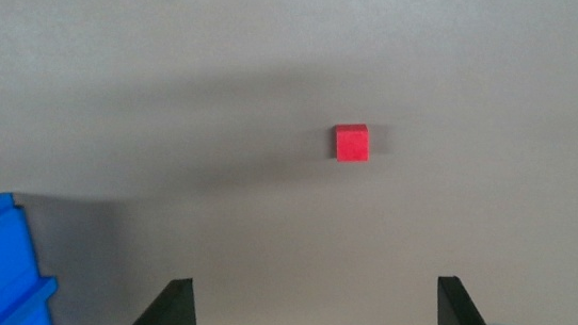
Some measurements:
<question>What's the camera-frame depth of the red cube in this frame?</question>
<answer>45.3 centimetres</answer>
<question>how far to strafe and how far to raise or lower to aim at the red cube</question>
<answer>Right: 2.3 centimetres, up: 2.3 centimetres</answer>
